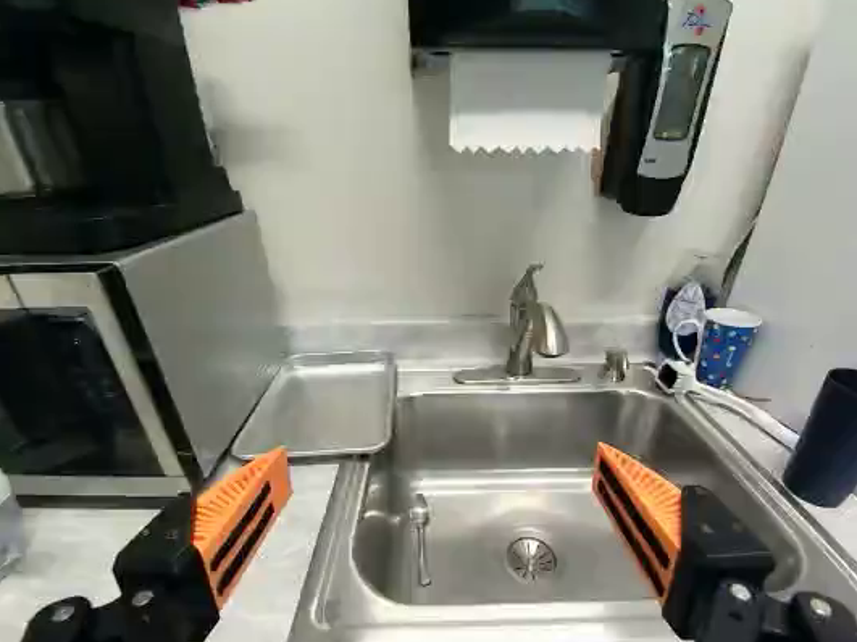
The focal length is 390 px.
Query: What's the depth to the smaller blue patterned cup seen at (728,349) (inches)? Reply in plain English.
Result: From the lens, the smaller blue patterned cup seen at (728,349) is about 27 in away.
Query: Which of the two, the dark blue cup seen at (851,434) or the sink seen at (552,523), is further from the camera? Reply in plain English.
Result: Of the dark blue cup seen at (851,434) and the sink seen at (552,523), the one with the larger depth is the sink.
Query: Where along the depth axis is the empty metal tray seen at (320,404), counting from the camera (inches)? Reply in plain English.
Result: From where the picture was taken, the empty metal tray seen at (320,404) is about 28 in away.
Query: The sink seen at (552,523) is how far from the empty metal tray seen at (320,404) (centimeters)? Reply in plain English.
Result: The real-world distance between the empty metal tray seen at (320,404) and the sink seen at (552,523) is approximately 50 cm.
